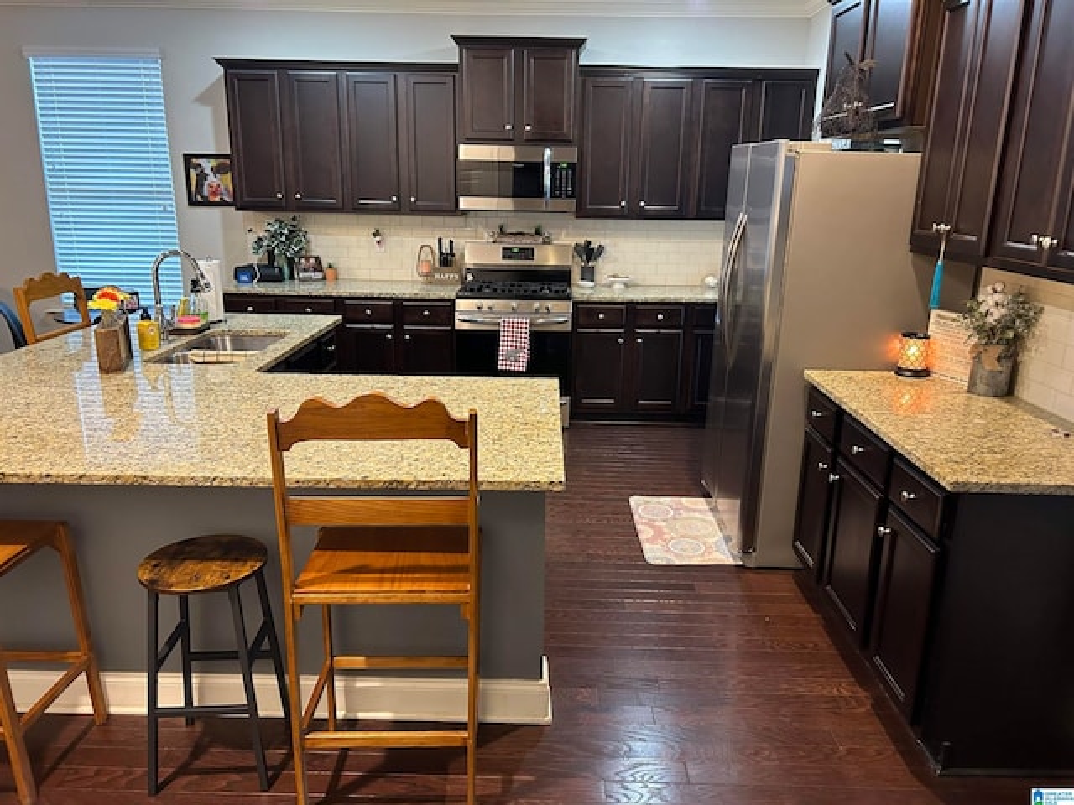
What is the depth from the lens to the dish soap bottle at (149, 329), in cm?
318.9
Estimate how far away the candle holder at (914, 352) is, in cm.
295.5
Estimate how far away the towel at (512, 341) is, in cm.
507.0
